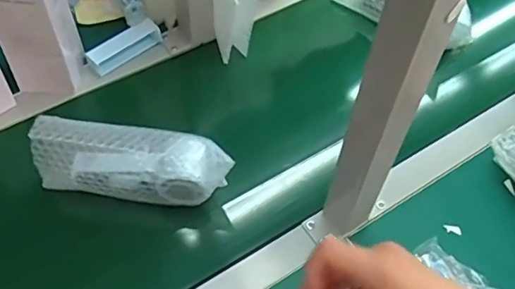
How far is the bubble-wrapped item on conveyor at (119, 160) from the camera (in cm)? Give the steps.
Endpoints: (28, 137), (234, 163)
Real size ≈ 23.1 cm
Apparent size = √((234 - 28)² + (163 - 137)²) = 208 px
Focal length ≈ 550 px
Depth = focal length × real size / apparent size = 550 × 23.1 / 208 = 61.1 cm
